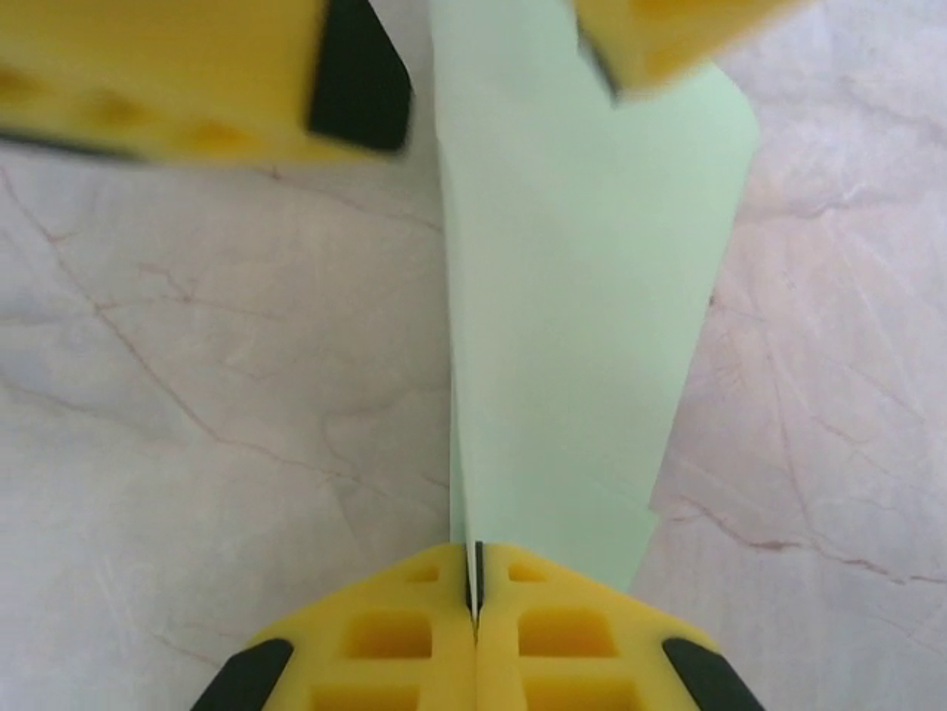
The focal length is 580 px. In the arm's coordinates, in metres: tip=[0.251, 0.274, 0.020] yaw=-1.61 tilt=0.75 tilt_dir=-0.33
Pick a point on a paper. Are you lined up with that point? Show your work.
Paper: at (589, 206)
Where the gripper would land if it went straight down: (458, 569)
Gap right in the picture ≈ 0.030 m
Gap up in the picture ≈ 0.075 m
Picture right, in the arm's axes = (cos(yaw), sin(yaw)) = (cos(-1.61), sin(-1.61)) = (-0.039, -0.999)
Picture up, in the arm's axes = (-sin(yaw), cos(yaw)) = (0.999, -0.039)
Move = gap right × picture right + gap up × picture up = 0.030 × (-0.039, -0.999) + 0.075 × (0.999, -0.039) = (0.074, -0.033) m
Target = tip + move = (0.251, 0.274) + (0.074, -0.033) = (0.325, 0.241) m
Length of the move = √(0.074² + (-0.033)²) = 0.081 m
Lined up (within 0.02 m)? 0.081 ≥ 0.02, so no
